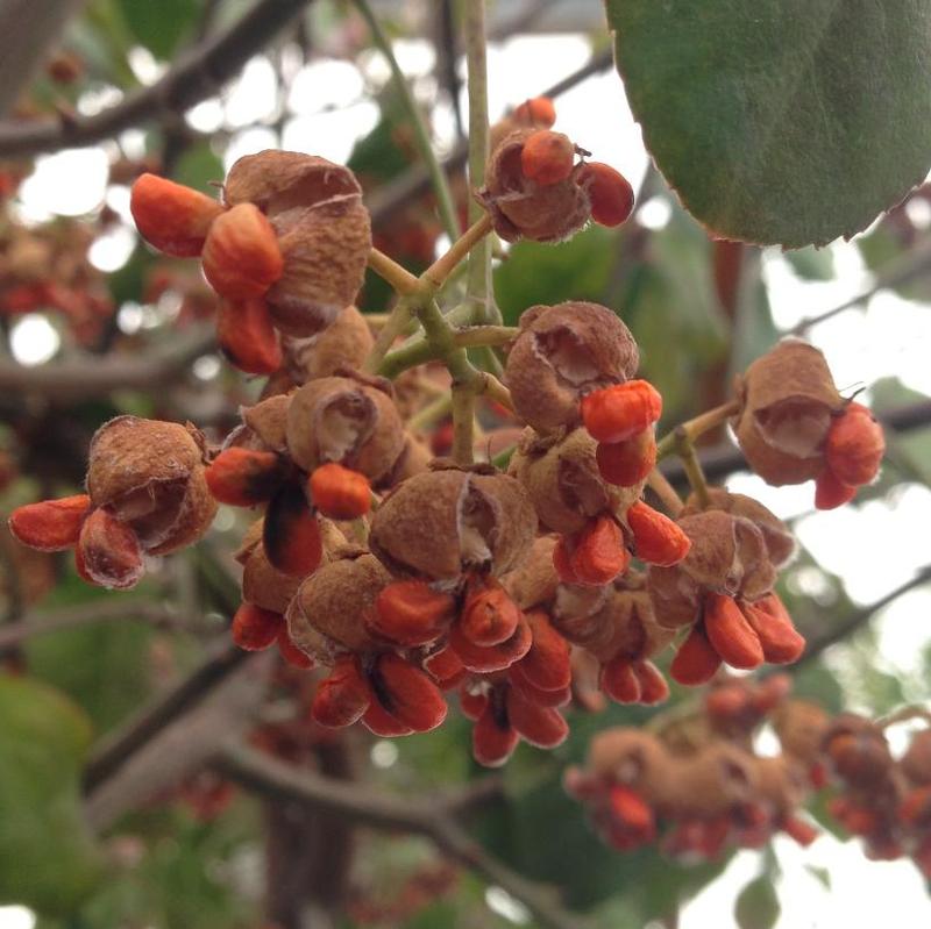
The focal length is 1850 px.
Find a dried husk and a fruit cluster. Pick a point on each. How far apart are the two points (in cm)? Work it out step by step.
Dried husk: pixel (307, 234), depth ≈ 10.2 cm
Fruit cluster: pixel (457, 526), depth ≈ 10.3 cm
Gap in the image plane ≈ 1.8 cm
Depth gap = 10.3 - 10.2 = 0.1 cm
Total distance = √(gap in the image plane² + depth gap²) = √(1.8² + 0.1²) = 1.8 cm
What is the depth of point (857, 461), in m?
0.113
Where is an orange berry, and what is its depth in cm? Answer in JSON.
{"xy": [242, 254], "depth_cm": 9.9}
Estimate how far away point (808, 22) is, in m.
0.112
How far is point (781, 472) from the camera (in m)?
0.118
